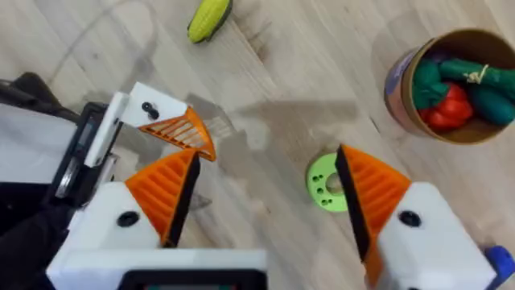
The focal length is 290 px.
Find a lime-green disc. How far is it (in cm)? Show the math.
Pixel: (327, 194)
Edge pixels: (318, 158), (330, 211)
Size in the image = √((330 − 318)² + (211 − 158)²) = 54 px
Physical size ≈ 8.2 cm
Depth = focal length × physical size ÷ size in the image = 290 × 8.2 ÷ 54 = 44.0 cm
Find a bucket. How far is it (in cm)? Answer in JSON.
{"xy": [472, 44], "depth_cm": 37.2}
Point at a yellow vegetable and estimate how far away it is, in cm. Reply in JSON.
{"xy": [210, 17], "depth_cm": 40.3}
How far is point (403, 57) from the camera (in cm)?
42.2
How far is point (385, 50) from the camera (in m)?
0.439
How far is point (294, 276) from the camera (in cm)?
47.9
